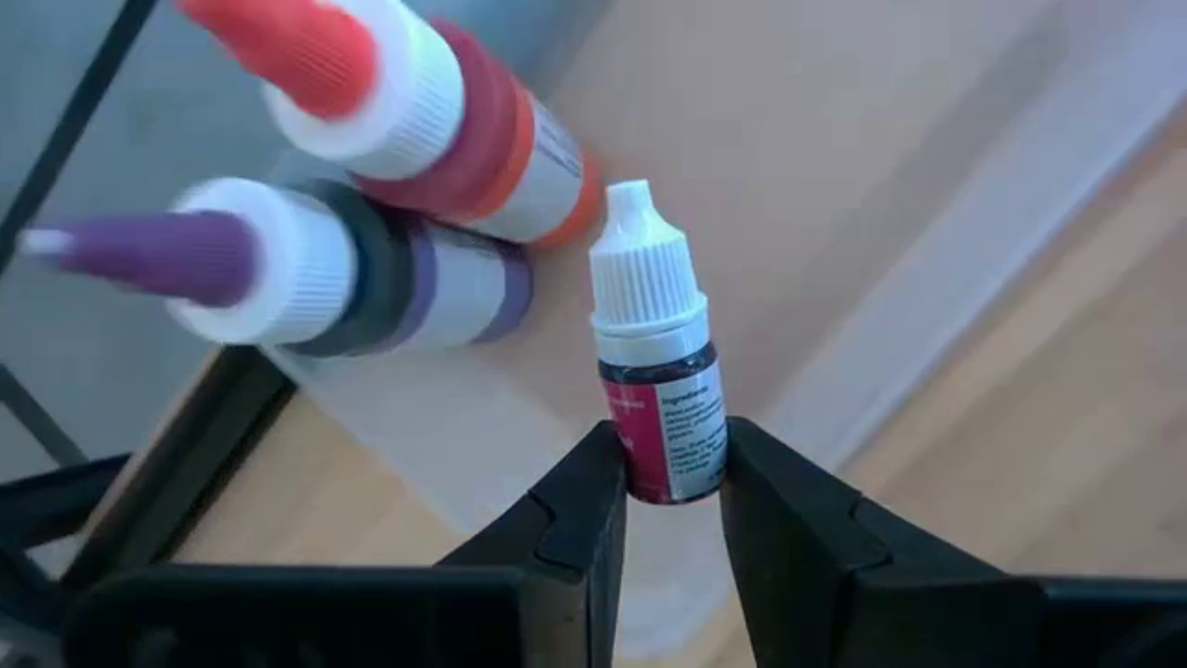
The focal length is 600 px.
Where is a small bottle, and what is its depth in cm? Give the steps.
Position in the image: (657, 353)
Opposite edges: (623, 182), (685, 501)
Span in the image = √((685 − 623)² + (501 − 182)²) = 325 px
Real span ≈ 4.7 cm
Distance = focal length × real span / span in the image = 600 × 4.7 / 325 = 8.7 cm
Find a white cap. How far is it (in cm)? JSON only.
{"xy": [293, 303], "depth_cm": 10.8}
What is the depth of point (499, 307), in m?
0.167
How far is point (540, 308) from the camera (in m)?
0.182
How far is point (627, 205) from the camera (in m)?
0.084
